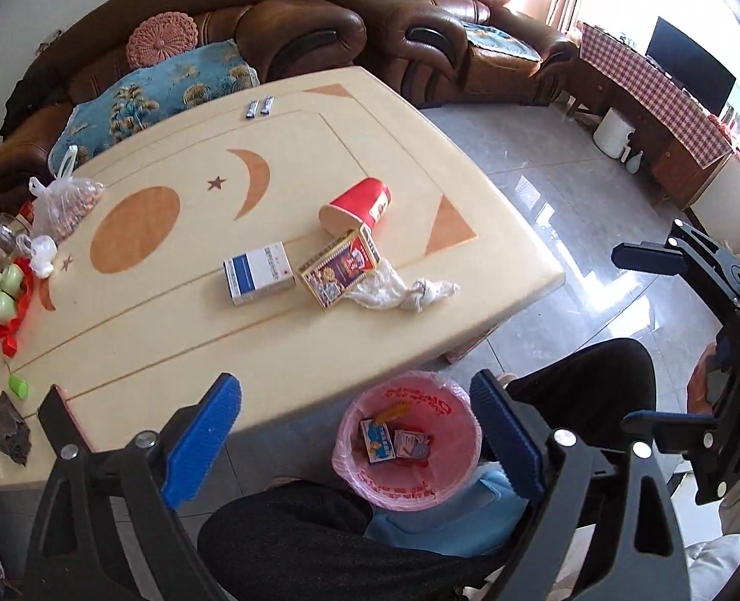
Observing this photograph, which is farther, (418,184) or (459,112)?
(459,112)

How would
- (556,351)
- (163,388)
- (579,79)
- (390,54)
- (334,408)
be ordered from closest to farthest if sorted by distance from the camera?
1. (163,388)
2. (334,408)
3. (556,351)
4. (390,54)
5. (579,79)

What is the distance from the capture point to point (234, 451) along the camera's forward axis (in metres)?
0.70

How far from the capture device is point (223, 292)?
0.39 meters

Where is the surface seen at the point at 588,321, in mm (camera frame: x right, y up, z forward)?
(811, -84, 939)

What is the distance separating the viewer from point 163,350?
13.48 inches

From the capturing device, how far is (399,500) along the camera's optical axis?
47.0 cm

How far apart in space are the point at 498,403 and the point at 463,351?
68.5 centimetres

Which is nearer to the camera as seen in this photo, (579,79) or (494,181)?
(494,181)

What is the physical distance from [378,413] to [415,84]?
145.2cm

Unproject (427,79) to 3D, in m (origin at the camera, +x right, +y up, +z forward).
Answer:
(0.296, 1.095, 1.241)

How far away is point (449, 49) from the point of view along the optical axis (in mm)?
1102

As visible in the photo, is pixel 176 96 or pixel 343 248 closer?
pixel 343 248

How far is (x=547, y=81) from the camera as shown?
4.677ft

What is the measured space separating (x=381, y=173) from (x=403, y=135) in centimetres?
13.6

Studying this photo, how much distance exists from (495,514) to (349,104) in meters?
0.92

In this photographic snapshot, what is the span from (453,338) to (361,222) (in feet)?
0.61

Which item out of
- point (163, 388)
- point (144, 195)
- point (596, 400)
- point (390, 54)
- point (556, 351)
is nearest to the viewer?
point (163, 388)

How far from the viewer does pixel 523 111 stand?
62.22 inches

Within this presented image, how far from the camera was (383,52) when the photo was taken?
1.06 metres

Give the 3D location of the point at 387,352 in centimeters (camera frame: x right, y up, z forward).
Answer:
(2.1, -6.2, 36.7)

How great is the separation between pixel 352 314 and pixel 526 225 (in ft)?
1.12

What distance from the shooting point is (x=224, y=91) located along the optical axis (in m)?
0.86
